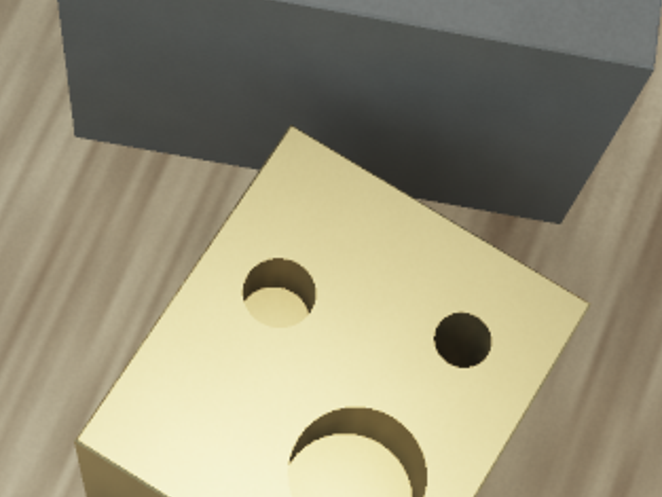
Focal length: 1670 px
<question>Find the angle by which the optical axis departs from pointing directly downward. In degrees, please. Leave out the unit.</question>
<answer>22</answer>
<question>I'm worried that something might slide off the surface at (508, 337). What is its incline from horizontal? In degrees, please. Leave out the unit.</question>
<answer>0</answer>
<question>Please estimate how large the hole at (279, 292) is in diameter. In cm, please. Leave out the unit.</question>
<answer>1.3</answer>
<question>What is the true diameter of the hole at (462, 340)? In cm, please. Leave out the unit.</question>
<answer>1.0</answer>
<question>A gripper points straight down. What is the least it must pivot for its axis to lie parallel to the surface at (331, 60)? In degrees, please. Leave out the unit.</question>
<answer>0</answer>
